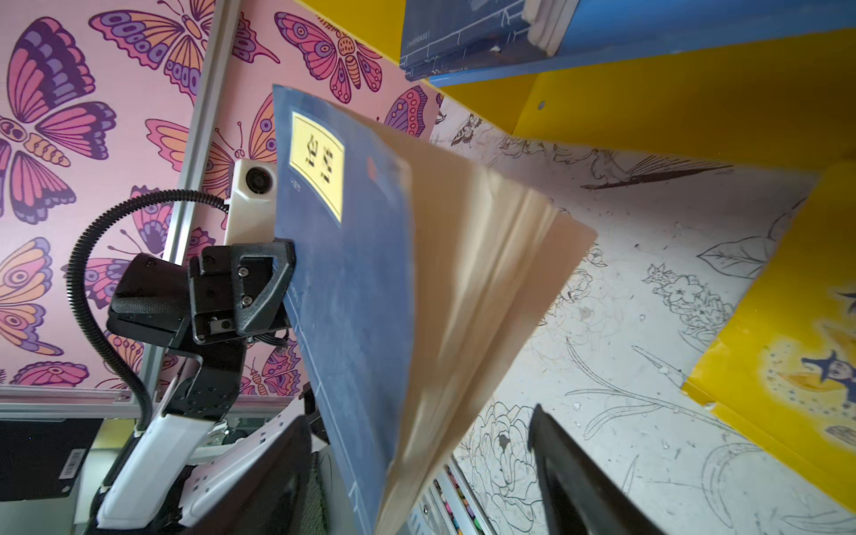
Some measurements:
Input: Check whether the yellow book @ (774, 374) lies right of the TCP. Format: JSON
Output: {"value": true}
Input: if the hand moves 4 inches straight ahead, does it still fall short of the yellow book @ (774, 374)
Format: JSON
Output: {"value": false}
